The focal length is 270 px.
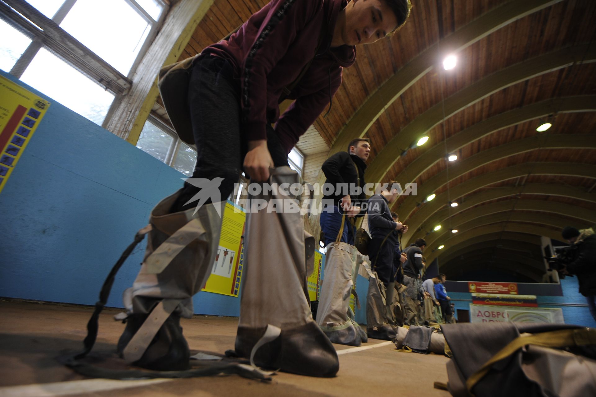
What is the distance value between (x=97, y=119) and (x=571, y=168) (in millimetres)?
15893

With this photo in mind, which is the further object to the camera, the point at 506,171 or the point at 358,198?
the point at 506,171

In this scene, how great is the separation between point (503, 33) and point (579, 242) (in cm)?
563

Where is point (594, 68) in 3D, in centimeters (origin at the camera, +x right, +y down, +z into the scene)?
(831, -362, 758)

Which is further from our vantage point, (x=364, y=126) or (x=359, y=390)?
(x=364, y=126)

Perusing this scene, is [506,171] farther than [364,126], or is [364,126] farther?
[506,171]

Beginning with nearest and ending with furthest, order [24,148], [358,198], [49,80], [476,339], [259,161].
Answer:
1. [476,339]
2. [259,161]
3. [24,148]
4. [358,198]
5. [49,80]

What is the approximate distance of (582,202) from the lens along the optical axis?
13.7 metres

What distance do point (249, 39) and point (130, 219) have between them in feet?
5.98

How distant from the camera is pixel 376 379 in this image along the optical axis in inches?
34.8

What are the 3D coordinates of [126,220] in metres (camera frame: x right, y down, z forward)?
(-1.36, 0.17, 2.13)

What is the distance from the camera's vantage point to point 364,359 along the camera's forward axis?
1.27m

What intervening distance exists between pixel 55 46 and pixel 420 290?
636 cm

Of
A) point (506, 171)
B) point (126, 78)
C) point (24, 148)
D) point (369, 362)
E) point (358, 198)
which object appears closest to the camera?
point (369, 362)

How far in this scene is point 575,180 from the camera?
41.4 feet

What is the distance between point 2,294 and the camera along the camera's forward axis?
5.04 feet

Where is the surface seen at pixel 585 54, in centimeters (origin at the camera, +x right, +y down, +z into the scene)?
(727, -363, 684)

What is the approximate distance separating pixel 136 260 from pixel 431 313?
6.34 m

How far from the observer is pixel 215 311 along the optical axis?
2.88 meters

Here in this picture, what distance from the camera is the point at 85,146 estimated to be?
6.28 feet

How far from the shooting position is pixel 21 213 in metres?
1.62

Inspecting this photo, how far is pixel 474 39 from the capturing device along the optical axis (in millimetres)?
5895

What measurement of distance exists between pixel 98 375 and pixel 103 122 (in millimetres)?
4116
